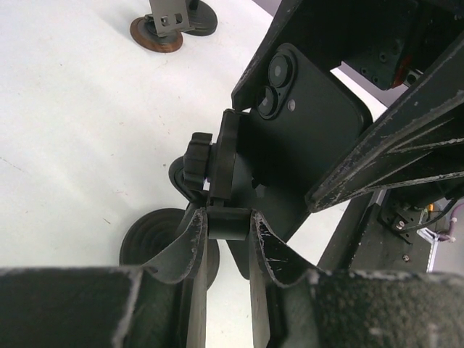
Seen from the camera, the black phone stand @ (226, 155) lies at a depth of 16.0 centimetres.
